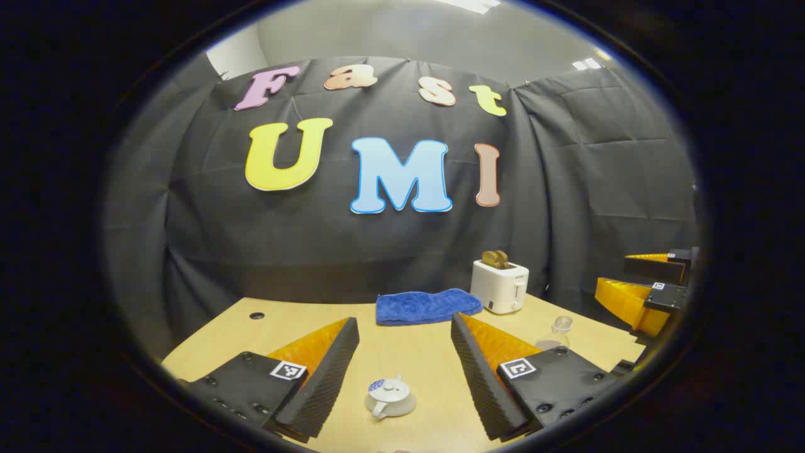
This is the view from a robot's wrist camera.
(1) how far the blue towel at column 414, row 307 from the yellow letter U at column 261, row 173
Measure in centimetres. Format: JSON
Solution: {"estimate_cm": 78.6}
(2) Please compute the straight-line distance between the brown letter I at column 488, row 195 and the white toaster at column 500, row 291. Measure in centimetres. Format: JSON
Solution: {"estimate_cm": 48.0}
